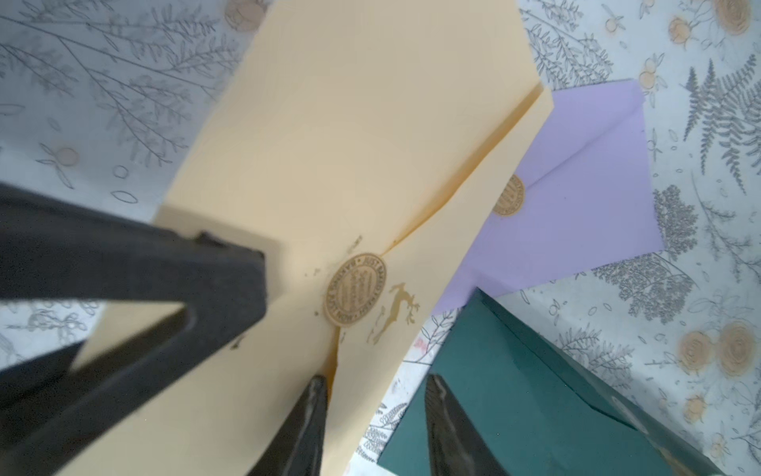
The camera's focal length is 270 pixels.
Of right or left, which half of the picture contains the green envelope at (553, 422)?
right
Seen from the camera, is the motion left or right when the hand shifts sideways from where the green envelope at (553, 422) is to where the seal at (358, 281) is?
left
If this picture were rotated 90 degrees clockwise, which of the green envelope at (553, 422) or the seal would be further left?
the green envelope
Numbering them 1 and 2 from the left in this photo, which gets number 1, the seal or the purple envelope at (585, 222)?
the seal
